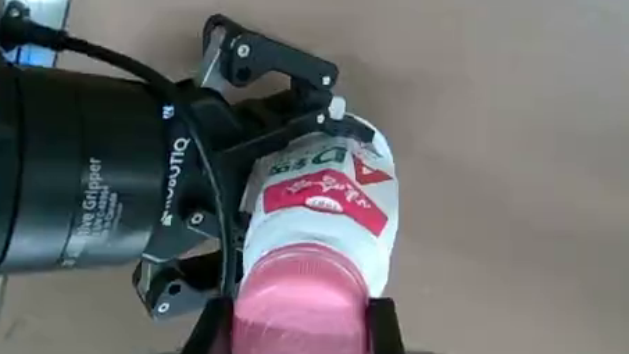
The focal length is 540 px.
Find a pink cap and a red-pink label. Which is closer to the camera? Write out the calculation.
Pink cap: at (299, 326), depth: about 14.6 cm
Red-pink label: at (326, 190), depth: about 19.4 cm
Depths: 14.6 < 19.4
Answer: pink cap
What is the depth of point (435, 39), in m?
0.33
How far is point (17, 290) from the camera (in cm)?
37.5
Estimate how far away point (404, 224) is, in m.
0.35
